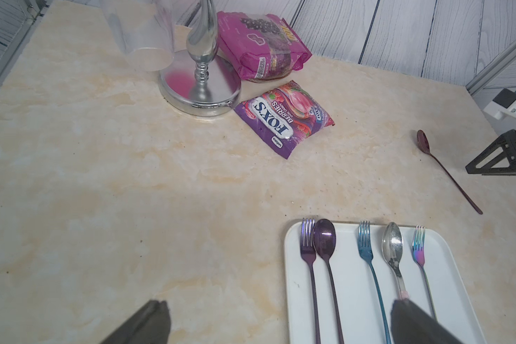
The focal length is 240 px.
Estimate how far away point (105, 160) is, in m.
0.324
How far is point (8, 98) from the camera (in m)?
0.328
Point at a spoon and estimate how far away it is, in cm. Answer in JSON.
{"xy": [423, 144], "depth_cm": 52.4}
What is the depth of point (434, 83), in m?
0.705
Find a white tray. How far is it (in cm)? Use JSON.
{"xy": [354, 283], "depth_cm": 33.7}
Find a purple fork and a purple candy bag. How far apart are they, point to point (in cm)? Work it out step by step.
Purple fork: at (307, 252), depth ≈ 33.1 cm
Purple candy bag: at (265, 51), depth ≈ 42.4 cm
Offset across the image ≈ 31.2 cm
Depth offset = 42.4 - 33.1 = 9.3 cm
Total distance = sqrt(offset across the image^2 + depth offset^2) = sqrt(31.2^2 + 9.3^2) = 32.6 cm
